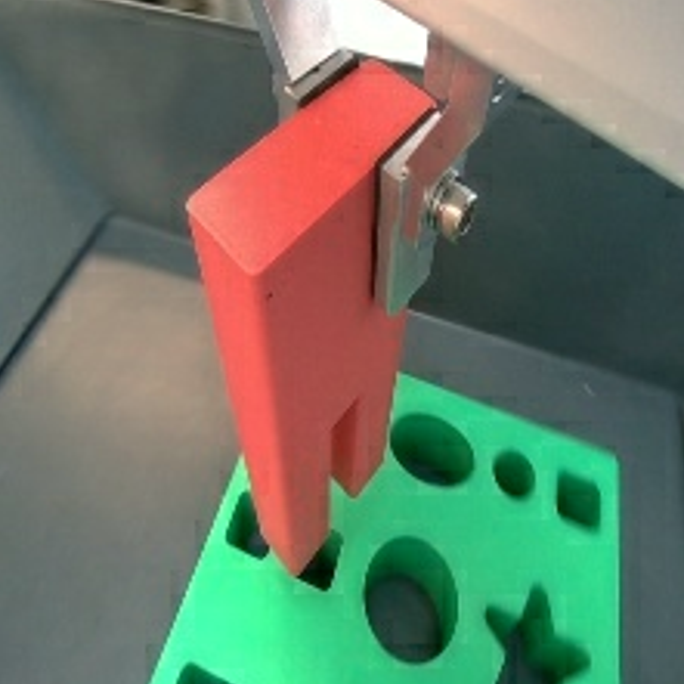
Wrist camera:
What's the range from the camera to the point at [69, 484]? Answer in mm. 344 millimeters
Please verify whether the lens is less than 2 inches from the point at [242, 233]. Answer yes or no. No
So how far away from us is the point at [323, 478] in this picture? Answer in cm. 17.8 centimeters
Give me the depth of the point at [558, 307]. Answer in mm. 395 millimeters
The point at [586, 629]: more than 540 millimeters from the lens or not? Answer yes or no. No
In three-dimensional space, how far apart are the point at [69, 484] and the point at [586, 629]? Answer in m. 0.343 meters
